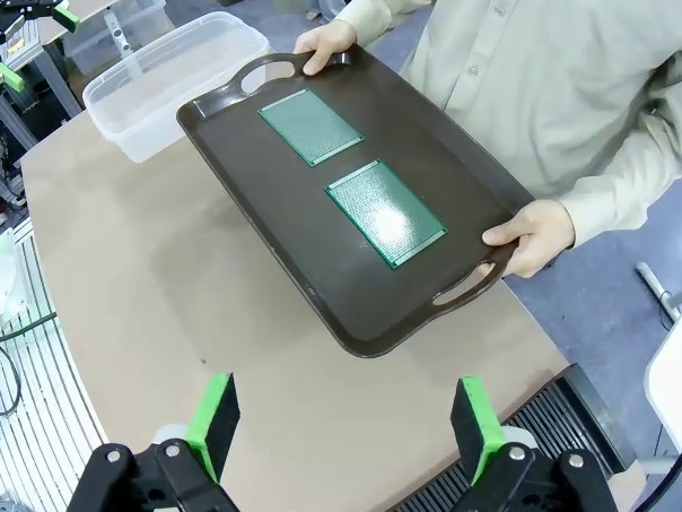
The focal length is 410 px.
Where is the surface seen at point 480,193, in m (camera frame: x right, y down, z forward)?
(0.169, -0.076, 0.465)

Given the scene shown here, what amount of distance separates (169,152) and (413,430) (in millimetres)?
590

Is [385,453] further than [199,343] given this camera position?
No

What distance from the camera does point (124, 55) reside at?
4.699ft

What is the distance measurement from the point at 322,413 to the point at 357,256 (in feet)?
0.691

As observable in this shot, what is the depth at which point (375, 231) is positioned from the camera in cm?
43.3

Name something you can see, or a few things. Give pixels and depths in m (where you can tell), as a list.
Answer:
- clear box (175, 79)
- black slotted rack (437, 495): 0.420 m

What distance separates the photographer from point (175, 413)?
47.5 cm

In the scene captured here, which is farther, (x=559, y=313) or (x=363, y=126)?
(x=559, y=313)

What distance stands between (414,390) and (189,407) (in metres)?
0.298

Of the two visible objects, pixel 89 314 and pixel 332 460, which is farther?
pixel 89 314

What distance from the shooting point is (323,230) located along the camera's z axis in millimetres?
431

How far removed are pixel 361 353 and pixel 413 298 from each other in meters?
0.082

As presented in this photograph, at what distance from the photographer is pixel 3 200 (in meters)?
1.546

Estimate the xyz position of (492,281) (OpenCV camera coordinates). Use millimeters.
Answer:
(157, 26, 396)

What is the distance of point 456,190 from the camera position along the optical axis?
46.4 centimetres

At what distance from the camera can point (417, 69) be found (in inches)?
22.52

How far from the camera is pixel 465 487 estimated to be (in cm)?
42.5
